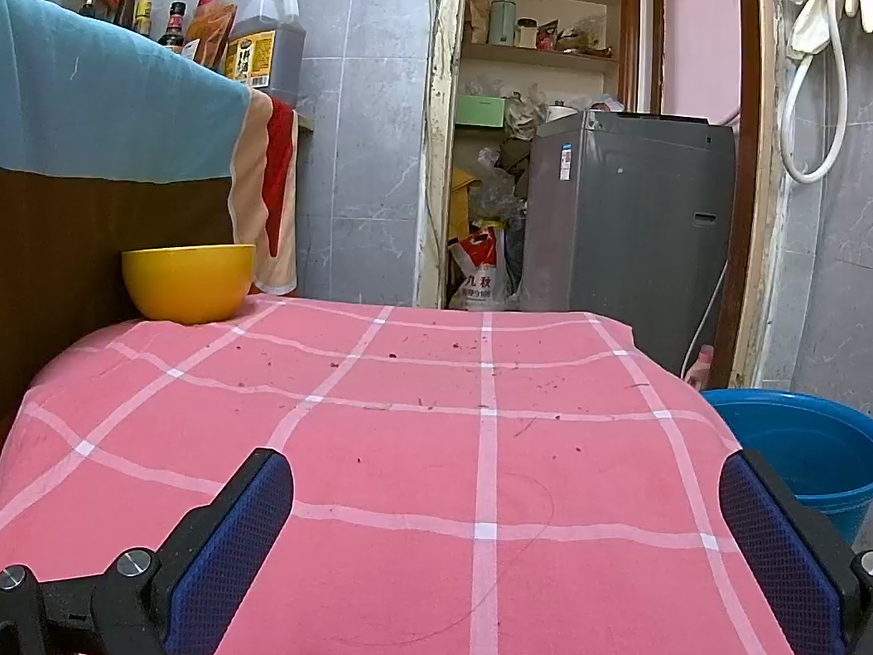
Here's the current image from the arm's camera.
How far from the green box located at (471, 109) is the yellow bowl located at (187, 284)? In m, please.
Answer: 1.73
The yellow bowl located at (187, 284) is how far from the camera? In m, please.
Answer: 0.37
